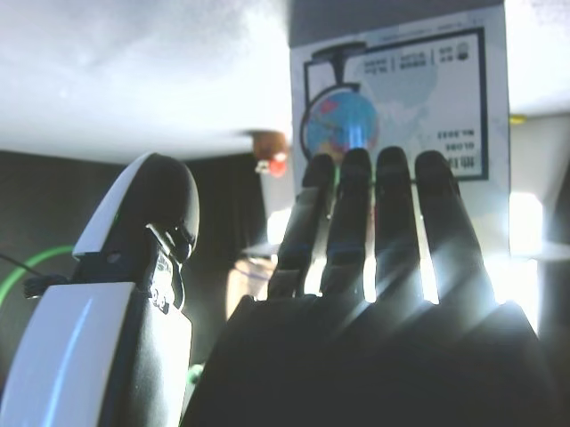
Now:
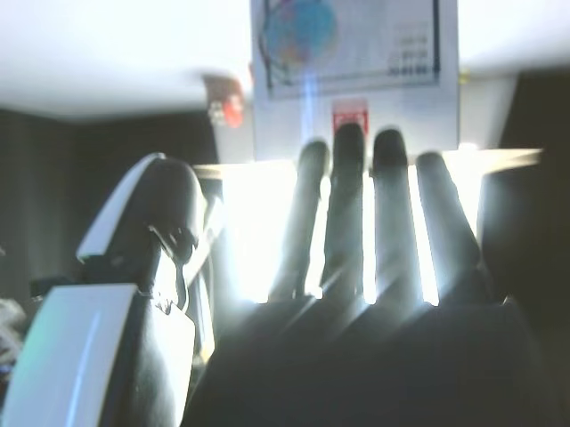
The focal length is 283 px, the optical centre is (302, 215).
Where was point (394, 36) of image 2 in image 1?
[437, 129]
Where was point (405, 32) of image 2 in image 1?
[449, 124]
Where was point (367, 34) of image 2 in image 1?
[408, 126]
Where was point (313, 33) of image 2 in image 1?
[353, 125]
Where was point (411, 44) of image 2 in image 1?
[456, 137]
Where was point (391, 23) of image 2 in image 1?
[434, 115]
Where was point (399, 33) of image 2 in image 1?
[443, 125]
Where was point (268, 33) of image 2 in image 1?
[308, 125]
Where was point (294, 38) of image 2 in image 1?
[333, 131]
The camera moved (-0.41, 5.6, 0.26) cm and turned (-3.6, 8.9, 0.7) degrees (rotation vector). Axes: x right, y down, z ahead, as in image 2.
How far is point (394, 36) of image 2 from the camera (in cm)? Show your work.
Same point in image 1: (437, 129)
Lens distortion: small
Corrected for the turn = (437, 129) rotated by (3.6, -8.9, -0.7) degrees = (387, 114)
Disparity in y = 114 - 36 = 78 px
Pixels from centre = 114 - 215 = -101 px
Depth = (focal length × move down - pixels from centre × move ahead) / disparity = (283 × 5.6 - (-101) × 0.26) / 78 = (1584.8 - (-26.26)) / 78 = 1611.06 / 78 = 20.7 cm
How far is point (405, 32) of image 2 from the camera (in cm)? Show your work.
Same point in image 1: (449, 124)
Lens distortion: too large to triangulate
Estimated depth ≈ 19.6 cm
